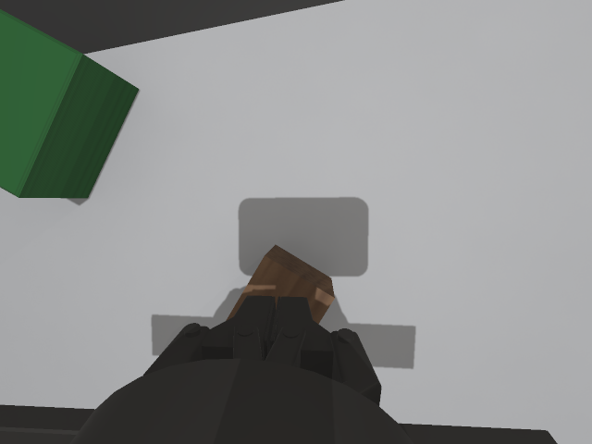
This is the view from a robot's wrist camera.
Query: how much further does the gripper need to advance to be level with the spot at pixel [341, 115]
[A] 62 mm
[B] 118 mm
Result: A
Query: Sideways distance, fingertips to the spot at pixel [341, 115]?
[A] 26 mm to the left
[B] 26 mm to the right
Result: B
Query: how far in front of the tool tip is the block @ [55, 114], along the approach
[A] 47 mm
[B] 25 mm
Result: B
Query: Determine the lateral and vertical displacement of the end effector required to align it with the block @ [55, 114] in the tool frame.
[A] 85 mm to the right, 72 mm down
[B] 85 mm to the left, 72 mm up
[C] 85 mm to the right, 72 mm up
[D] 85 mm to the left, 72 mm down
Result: B
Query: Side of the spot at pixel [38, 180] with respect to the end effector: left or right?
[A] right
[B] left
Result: B
